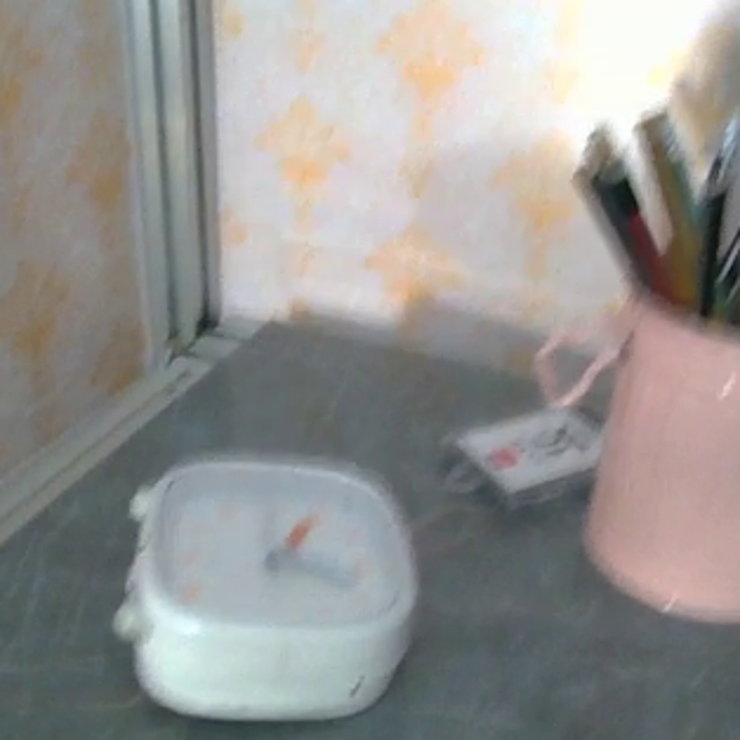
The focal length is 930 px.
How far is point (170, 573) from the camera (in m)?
0.292
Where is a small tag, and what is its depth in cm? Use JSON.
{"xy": [524, 456], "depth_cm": 42.3}
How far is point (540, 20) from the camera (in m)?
0.462
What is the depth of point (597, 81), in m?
0.465
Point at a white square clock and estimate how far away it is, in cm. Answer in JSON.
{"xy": [272, 585], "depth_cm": 30.1}
